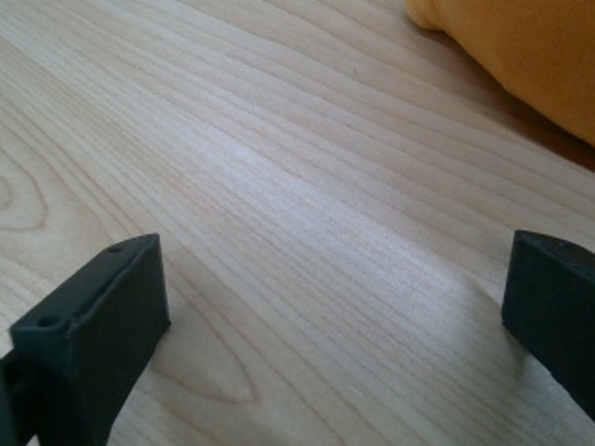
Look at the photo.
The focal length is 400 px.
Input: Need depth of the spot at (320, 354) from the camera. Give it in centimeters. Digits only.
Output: 9.8
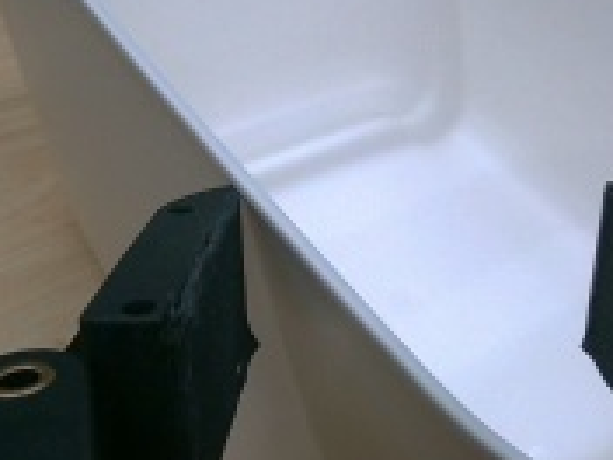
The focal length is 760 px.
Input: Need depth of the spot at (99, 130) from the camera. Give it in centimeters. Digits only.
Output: 18.9
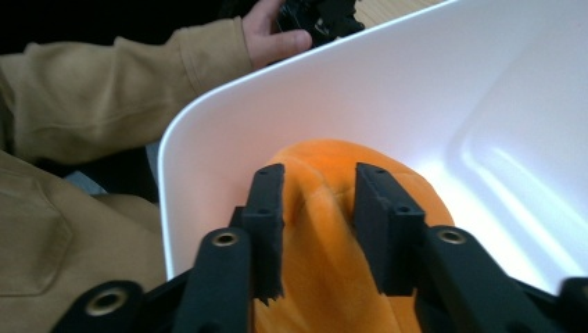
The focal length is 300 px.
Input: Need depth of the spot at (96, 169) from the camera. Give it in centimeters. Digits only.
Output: 35.0
